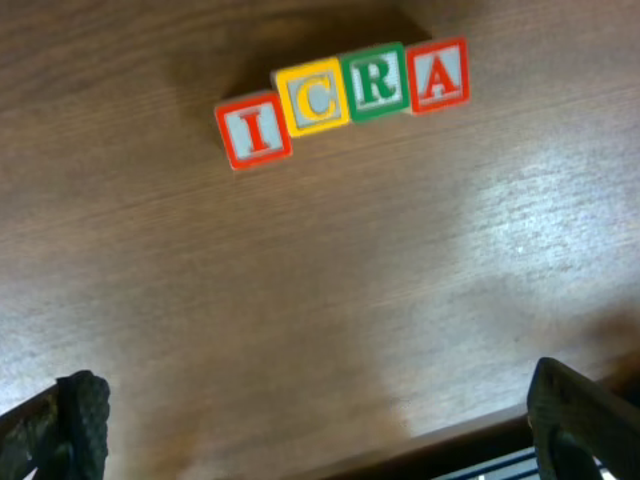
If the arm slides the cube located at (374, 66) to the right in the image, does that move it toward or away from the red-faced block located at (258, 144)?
away from
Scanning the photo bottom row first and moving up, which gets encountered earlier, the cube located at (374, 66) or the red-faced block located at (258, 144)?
the red-faced block
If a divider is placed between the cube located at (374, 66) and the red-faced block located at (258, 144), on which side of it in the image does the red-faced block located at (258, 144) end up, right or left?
left
